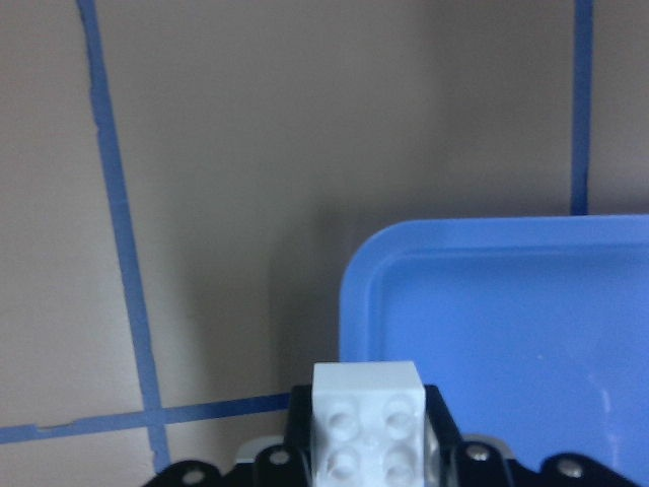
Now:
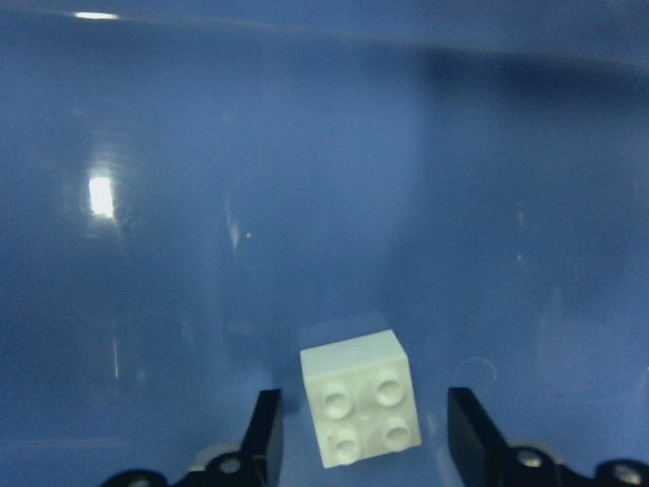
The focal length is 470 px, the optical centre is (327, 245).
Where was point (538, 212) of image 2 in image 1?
out of view
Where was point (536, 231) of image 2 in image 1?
out of view
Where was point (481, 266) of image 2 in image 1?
[634, 338]
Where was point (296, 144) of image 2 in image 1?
[526, 280]
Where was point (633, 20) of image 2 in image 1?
out of view
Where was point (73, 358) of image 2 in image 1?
hidden
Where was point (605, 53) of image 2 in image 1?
out of view
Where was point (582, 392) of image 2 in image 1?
out of view
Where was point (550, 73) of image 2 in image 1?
out of view
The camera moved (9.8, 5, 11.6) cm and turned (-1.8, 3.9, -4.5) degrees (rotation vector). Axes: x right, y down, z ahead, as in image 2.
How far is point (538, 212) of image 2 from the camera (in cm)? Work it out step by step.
In image 1: out of view, so can't triangulate
Depth by eye ≈ 16.0 cm
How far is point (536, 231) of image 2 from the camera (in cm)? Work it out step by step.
In image 1: out of view, so can't triangulate
Depth by eye ≈ 16.2 cm
